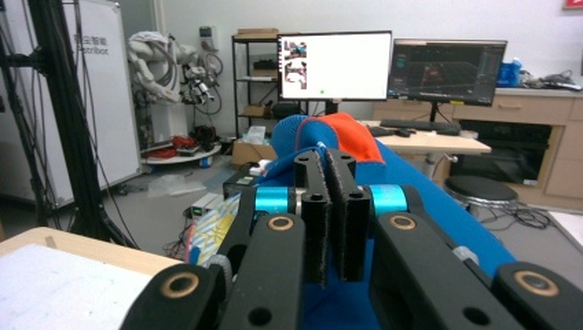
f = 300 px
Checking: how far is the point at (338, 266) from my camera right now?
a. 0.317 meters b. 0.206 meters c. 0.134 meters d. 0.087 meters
d. 0.087 meters
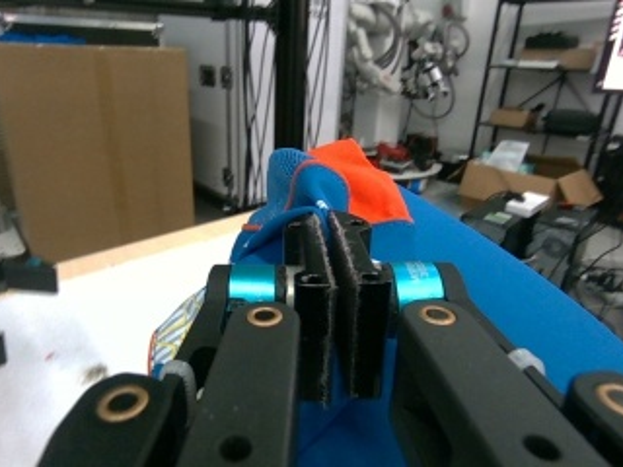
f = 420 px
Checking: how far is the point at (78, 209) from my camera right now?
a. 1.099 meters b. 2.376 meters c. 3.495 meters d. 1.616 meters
d. 1.616 meters
